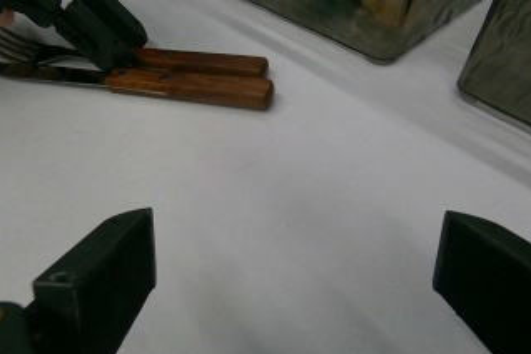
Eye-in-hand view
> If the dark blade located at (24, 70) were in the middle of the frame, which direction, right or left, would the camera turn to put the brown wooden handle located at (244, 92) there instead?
Right
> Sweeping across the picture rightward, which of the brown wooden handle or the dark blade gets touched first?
The dark blade
